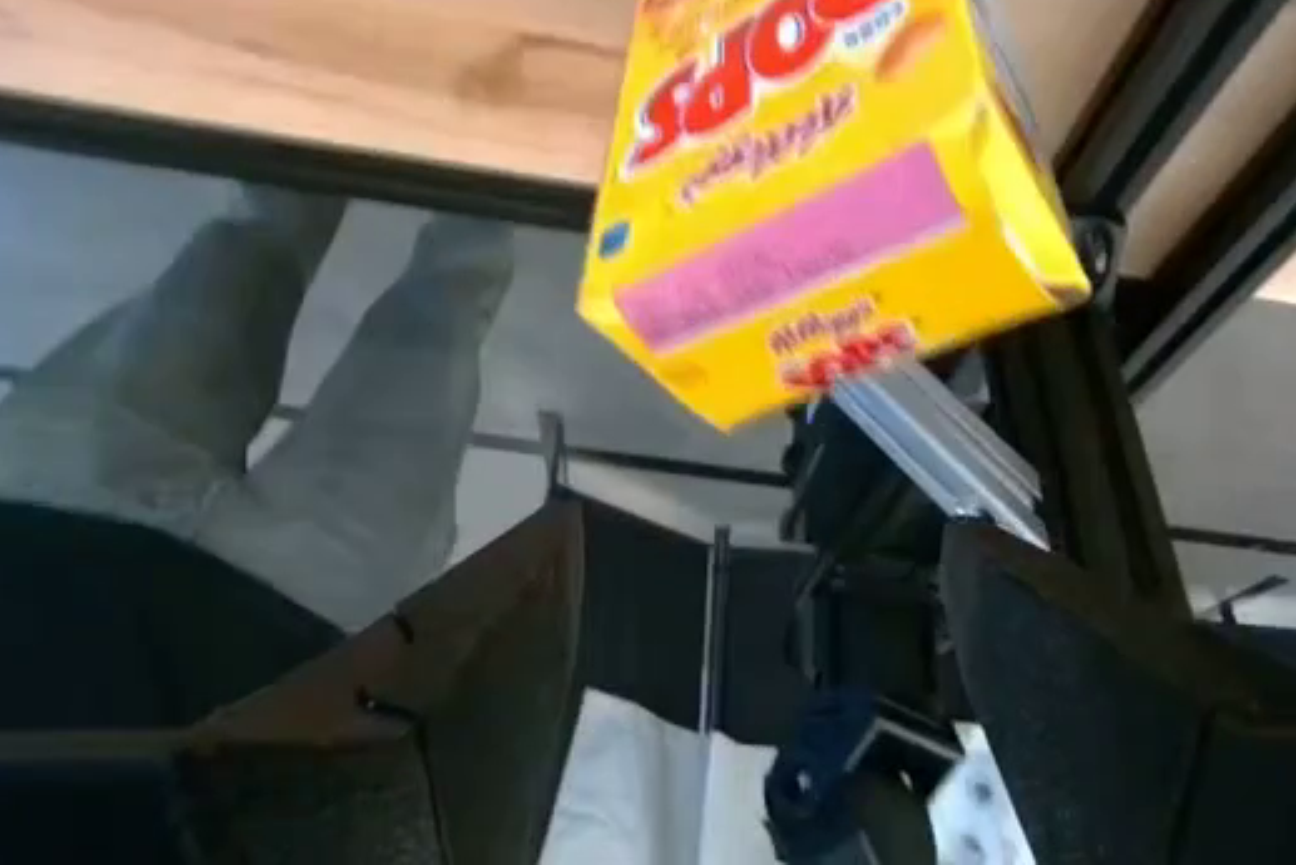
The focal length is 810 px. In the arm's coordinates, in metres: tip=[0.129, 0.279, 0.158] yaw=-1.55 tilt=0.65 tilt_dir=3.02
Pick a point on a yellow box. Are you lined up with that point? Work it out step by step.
Yellow box: at (813, 176)
Where the gripper would land if it went straight down: (784, 324)
Gap right in the image ≈ 0.001 m
Gap up in the image ≈ 0.021 m
Image right, in the arm's axes = (cos(yaw), sin(yaw)) = (cos(-1.55), sin(-1.55)) = (0.021, -1.000)
Image up, in the arm's axes = (-sin(yaw), cos(yaw)) = (1.000, 0.021)
Move = gap right × image right + gap up × image up = 0.001 × (0.021, -1.000) + 0.021 × (1.000, 0.021) = (0.021, -0.001) m
New position = tip + move = (0.129, 0.279) + (0.021, -0.001) = (0.150, 0.278) m
Distance to move = √(0.021² + (-0.001)²) = 0.021 m
Lined up (within 0.02 m)? 0.021 ≥ 0.02, so no
